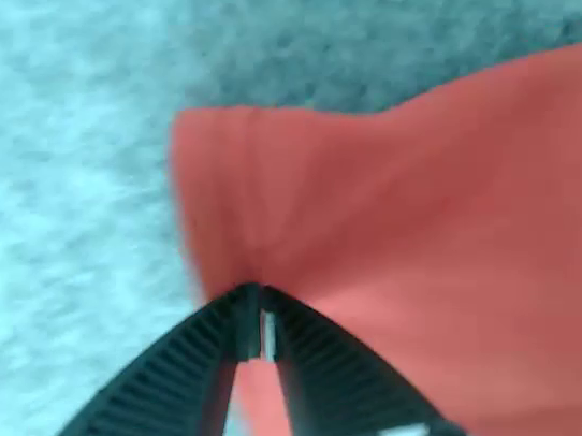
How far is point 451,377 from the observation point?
0.13 meters

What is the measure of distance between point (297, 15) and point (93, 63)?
48mm

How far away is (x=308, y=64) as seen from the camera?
4.39 inches

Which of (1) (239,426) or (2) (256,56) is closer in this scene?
(2) (256,56)

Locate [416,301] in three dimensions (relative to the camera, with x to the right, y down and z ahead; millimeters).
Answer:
(32, 21, 125)

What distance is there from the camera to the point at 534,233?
0.12 metres

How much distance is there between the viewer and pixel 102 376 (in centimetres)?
14.2

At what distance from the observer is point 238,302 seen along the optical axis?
0.398 feet

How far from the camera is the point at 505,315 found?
126 mm

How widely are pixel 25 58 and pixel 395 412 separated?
4.27 inches

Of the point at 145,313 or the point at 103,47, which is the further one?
the point at 145,313

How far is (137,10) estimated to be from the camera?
0.11 m

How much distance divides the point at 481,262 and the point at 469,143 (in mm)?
31

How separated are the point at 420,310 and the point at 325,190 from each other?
0.133 ft

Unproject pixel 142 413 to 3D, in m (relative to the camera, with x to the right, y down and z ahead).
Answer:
(-0.026, 0.034, 0.085)

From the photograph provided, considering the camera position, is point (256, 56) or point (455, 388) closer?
point (256, 56)

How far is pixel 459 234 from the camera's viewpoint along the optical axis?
0.12 meters

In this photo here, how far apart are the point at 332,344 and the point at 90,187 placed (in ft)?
0.23

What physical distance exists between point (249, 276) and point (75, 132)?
0.06 m

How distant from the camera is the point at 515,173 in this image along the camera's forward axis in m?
0.12

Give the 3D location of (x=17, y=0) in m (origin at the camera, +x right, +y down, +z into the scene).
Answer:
(-0.060, -0.048, 0.106)
